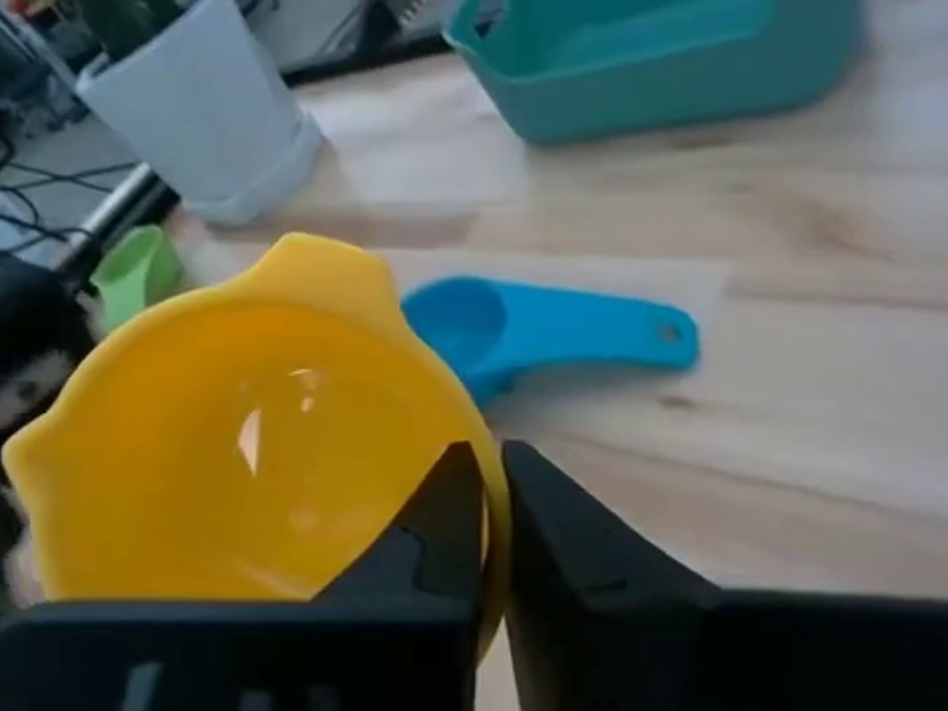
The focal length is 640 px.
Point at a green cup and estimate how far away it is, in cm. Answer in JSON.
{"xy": [140, 271], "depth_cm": 48.9}
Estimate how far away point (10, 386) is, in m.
0.196
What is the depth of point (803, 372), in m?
0.226
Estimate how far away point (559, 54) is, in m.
0.430
